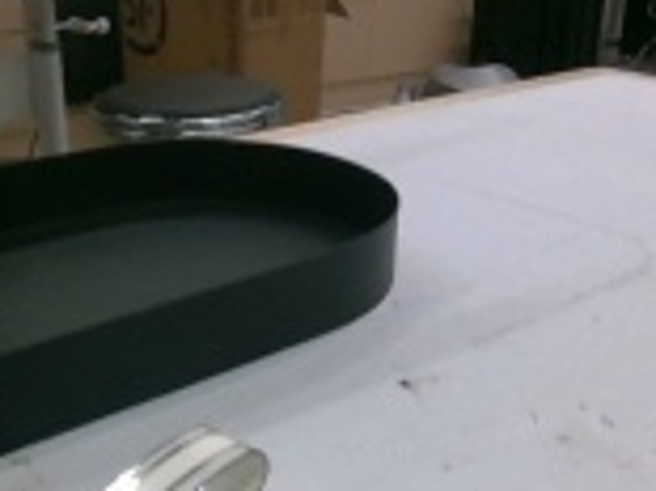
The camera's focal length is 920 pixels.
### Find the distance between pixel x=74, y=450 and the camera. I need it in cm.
23.9 cm.

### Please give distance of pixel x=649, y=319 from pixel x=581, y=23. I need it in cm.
157.5 cm.

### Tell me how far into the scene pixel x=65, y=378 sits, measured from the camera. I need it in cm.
24.2 cm.

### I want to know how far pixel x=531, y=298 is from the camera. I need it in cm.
34.7 cm.

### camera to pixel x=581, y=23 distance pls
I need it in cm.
179.4 cm.

